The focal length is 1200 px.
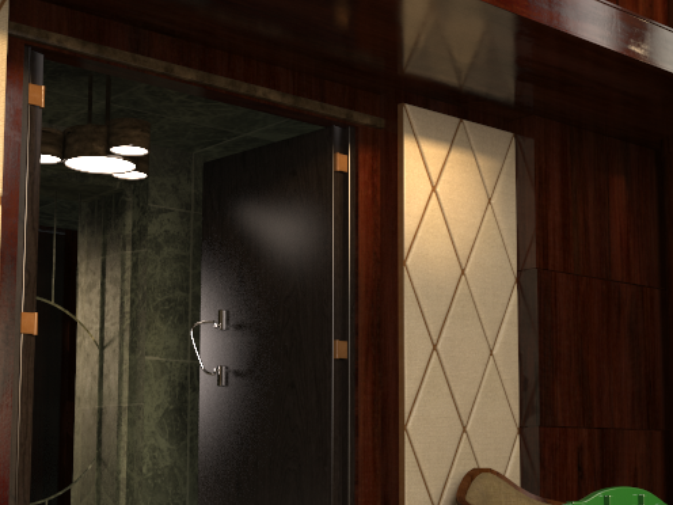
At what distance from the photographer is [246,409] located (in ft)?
15.0

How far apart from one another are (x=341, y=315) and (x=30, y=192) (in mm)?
1218

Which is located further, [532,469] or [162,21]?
[532,469]

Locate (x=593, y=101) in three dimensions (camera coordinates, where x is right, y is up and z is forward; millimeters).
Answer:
(974, 572, 4550)

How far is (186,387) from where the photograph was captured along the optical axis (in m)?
5.52

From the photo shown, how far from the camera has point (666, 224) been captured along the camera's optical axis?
4.97 metres

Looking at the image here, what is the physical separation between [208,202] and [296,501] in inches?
51.1

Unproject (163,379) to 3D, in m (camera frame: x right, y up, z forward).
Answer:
(-0.78, -0.57, 5.45)

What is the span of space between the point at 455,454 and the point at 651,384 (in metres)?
1.12

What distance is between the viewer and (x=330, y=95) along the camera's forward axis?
4359 millimetres

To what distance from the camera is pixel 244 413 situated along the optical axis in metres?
4.56

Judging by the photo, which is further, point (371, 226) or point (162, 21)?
point (371, 226)

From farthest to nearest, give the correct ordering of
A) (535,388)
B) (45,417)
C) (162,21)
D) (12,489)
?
(45,417) → (535,388) → (162,21) → (12,489)

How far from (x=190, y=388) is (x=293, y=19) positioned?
2263 millimetres

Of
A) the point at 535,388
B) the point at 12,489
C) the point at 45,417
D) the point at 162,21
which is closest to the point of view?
the point at 12,489

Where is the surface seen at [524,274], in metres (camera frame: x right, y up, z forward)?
(0.73, -0.09, 4.65)

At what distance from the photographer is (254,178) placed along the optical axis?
470cm

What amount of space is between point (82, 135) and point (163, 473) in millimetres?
1684

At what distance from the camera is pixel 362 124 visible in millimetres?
4428

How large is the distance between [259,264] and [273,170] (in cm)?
36

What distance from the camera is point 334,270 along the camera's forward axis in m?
4.32

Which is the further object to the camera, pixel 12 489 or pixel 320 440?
pixel 320 440

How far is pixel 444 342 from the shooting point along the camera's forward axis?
436 cm
